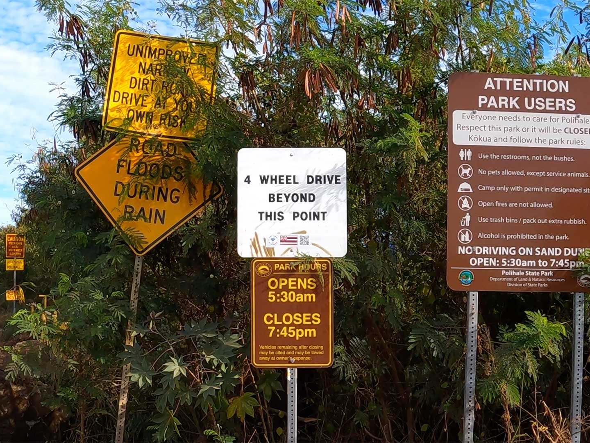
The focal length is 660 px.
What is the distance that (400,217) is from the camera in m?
4.61

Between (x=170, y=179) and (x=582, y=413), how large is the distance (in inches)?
136

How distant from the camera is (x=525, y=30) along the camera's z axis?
15.6ft

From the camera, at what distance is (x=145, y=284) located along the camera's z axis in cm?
525

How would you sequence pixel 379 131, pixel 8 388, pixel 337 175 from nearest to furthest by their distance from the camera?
1. pixel 337 175
2. pixel 379 131
3. pixel 8 388

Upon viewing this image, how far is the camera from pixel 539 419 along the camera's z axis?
15.1 feet

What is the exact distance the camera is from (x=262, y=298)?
3.95m

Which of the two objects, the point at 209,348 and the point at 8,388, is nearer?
the point at 209,348

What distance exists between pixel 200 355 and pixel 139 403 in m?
1.28

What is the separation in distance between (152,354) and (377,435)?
71.9 inches

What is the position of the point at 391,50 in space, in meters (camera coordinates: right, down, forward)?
(0.69, -1.22, 4.69)

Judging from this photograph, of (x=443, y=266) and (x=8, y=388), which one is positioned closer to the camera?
(x=443, y=266)

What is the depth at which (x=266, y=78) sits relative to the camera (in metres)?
4.85

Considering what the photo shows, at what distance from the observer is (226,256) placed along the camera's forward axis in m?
5.13

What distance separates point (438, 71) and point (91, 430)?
4.09m

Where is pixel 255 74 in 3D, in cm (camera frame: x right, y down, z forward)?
(-29, -109, 489)

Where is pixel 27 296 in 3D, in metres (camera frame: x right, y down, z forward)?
(-7.43, 2.09, 18.58)

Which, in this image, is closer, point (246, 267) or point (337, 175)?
point (337, 175)

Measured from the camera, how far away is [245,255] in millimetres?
3893

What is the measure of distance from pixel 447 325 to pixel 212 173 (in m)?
1.94

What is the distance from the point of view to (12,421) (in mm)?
6030

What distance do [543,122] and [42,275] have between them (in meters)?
7.46

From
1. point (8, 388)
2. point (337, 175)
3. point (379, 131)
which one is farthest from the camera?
point (8, 388)
